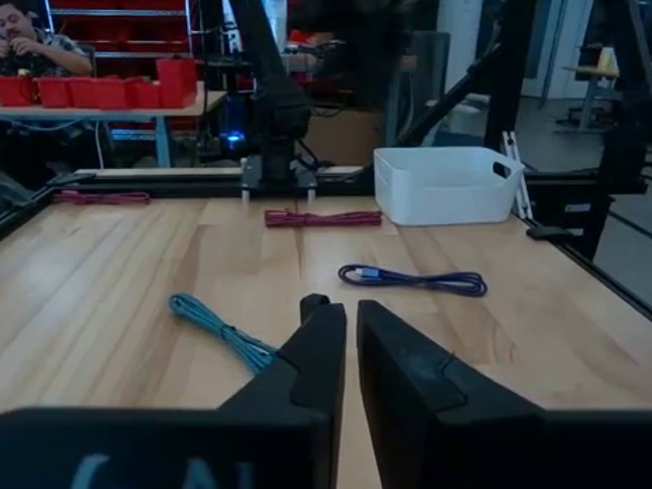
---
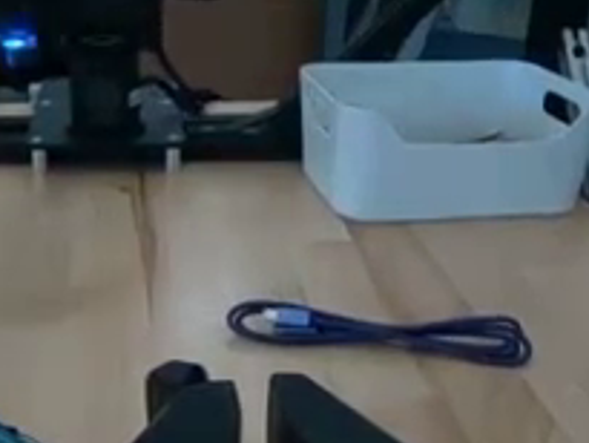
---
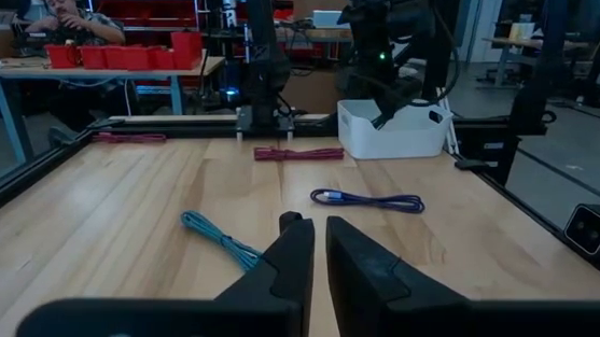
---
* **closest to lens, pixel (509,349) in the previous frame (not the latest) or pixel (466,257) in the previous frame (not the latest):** pixel (509,349) in the previous frame (not the latest)
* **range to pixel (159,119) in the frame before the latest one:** 77 cm
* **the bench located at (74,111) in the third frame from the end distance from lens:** 200 cm
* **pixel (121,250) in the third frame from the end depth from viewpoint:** 56 cm
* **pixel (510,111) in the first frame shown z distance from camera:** 73 cm
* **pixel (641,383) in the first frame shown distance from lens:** 36 cm
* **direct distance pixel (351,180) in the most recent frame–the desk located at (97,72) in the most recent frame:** 199 cm
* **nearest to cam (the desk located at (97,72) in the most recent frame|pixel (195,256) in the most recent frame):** pixel (195,256) in the most recent frame
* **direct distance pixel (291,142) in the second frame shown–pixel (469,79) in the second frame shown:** 15 cm
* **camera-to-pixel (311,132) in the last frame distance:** 77 cm
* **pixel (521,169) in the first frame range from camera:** 67 cm
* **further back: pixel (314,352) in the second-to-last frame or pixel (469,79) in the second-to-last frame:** pixel (469,79) in the second-to-last frame
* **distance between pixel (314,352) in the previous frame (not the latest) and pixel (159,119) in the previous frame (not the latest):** 34 cm
